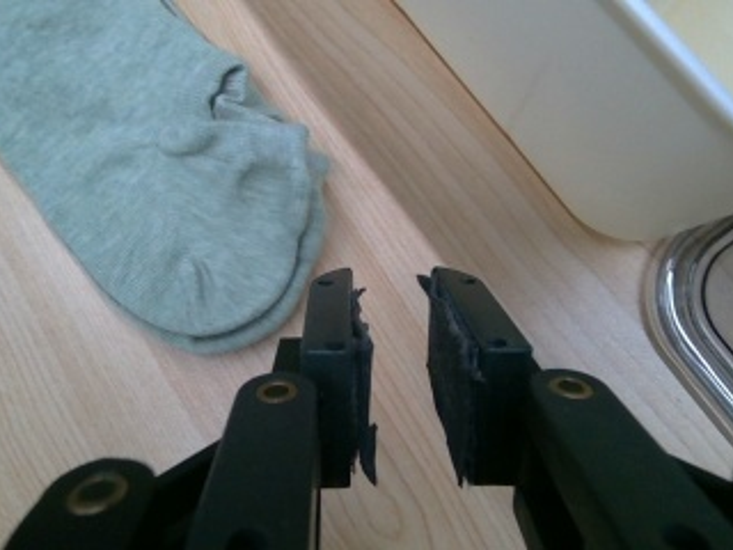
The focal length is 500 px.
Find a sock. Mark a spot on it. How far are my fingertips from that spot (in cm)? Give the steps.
Where the fingertips would meet: pixel (389, 303), depth ≈ 11.2 cm
Sock: pixel (170, 175), depth ≈ 17.1 cm
Ahead = object depth - fingertip depth = 17.1 - 11.2 = 5.9 cm
Right of the fingertips ≈ -7.0 cm
Down from the fingertips ≈ -4.1 cm
Total distance = √(ahead² + right² + down²) = √(5.9² + (-7.0)² + (-4.1)²) = 10.0 cm
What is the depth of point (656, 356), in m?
0.15
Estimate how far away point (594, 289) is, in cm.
15.9
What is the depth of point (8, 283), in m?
0.17
